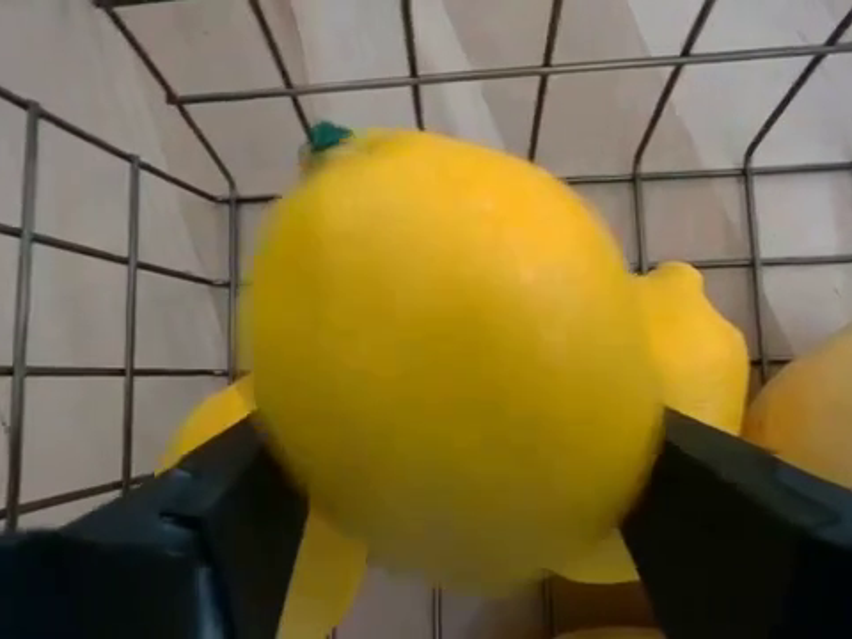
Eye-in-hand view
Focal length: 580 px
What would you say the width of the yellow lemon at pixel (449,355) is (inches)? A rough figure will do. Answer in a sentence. The breadth of the yellow lemon at pixel (449,355) is about 2 in.
